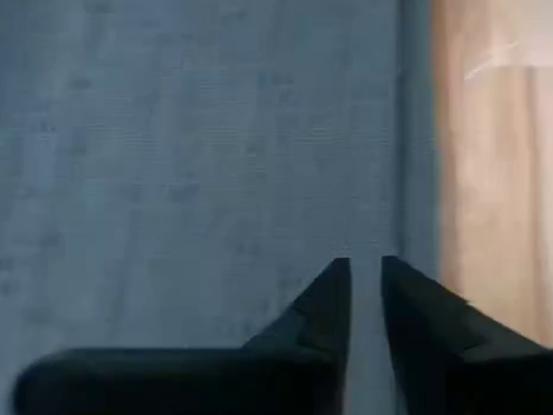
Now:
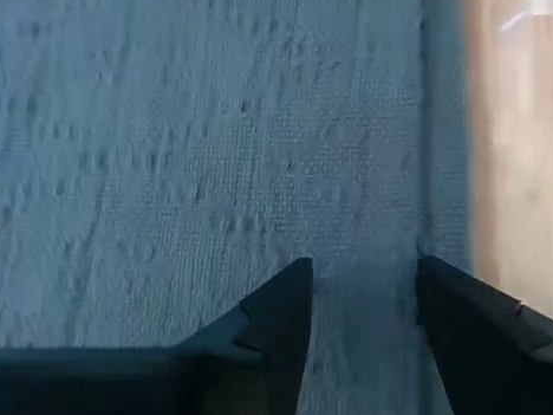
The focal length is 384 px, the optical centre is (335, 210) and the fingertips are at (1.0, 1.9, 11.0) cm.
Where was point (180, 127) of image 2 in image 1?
[199, 165]
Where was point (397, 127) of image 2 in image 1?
[378, 165]
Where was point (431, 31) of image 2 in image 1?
[406, 83]
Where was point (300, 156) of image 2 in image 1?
[300, 188]
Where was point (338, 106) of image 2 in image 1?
[329, 147]
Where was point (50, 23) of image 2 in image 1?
[89, 79]
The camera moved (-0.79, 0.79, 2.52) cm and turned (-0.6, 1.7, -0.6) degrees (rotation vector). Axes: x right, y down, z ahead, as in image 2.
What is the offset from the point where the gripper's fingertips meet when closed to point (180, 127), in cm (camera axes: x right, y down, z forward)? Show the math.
In image 1: (199, 165)
Lens distortion: small
With the camera's turn undone = (199, 165) rotated by (0.6, -1.7, 0.6) degrees = (186, 159)
Shift in y = 159 - 127 = 32 px
Pixels from centre = 159 - 210 = -51 px
Depth = (focal length × move down - pixels from centre × move ahead) / shift = (384 × 0.79 - (-51) × 2.52) / 32 = (303.36 - (-128.52)) / 32 = 431.88 / 32 = 13.5 cm
Right of the camera = (x - centre x) × depth / focal length = (180 - 335) × 13.5 / 384 = -5.4 cm
Down from the camera = (y - centre y) × depth / focal length = (127 - 210) × 13.5 / 384 = -2.9 cm
Offset = (right, down, depth) - fingertips = (-5.4, -2.9, 13.5) - (1.0, 1.9, 11.0) = (-6.4, -4.8, 2.5) cm
Would closing now pinch that exact spot? no
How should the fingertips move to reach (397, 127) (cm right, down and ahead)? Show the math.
In image 1: (378, 165)
Lens distortion: small
With the camera's turn undone = (378, 165) rotated by (0.6, -1.7, 0.6) degrees = (367, 161)
Shift in y = 161 - 127 = 34 px
Pixels from centre = 161 - 210 = -49 px
Depth = (focal length × move down - pixels from centre × move ahead) / shift = (384 × 0.79 - (-49) × 2.52) / 34 = (303.36 - (-123.48)) / 34 = 426.84 / 34 = 12.6 cm
Right of the camera = (x - centre x) × depth / focal length = (397 - 335) × 12.6 / 384 = 2.0 cm
Down from the camera = (y - centre y) × depth / focal length = (127 - 210) × 12.6 / 384 = -2.7 cm
Offset = (right, down, depth) - fingertips = (2.0, -2.7, 12.6) - (1.0, 1.9, 11.0) = (1.0, -4.6, 1.6) cm
Would closing now pinch that exact spot? no
